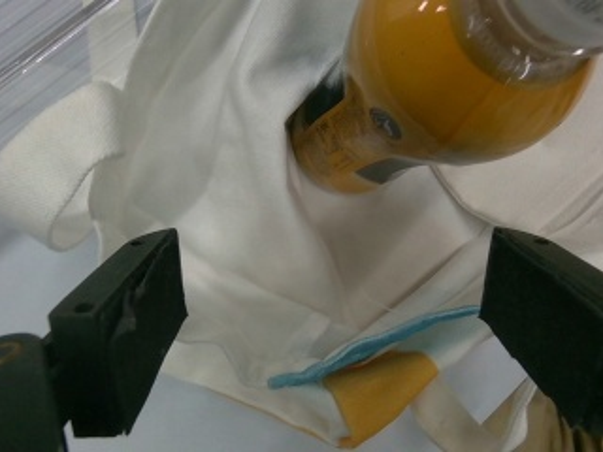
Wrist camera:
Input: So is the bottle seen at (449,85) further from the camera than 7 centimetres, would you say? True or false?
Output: True
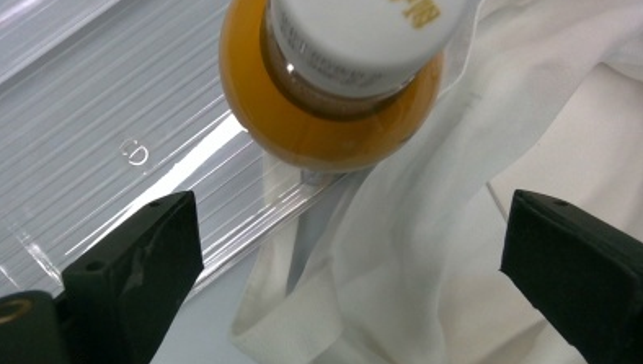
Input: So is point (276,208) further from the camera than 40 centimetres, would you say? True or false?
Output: False
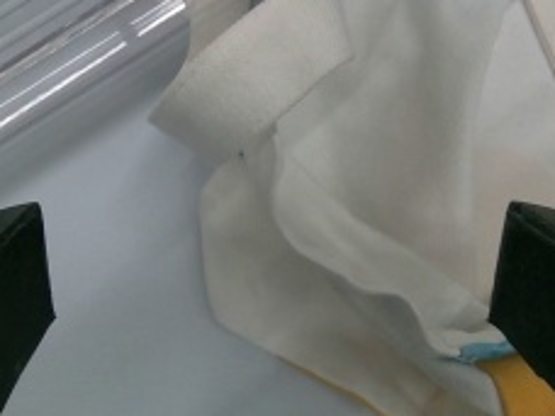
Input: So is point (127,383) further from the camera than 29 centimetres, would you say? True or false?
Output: False
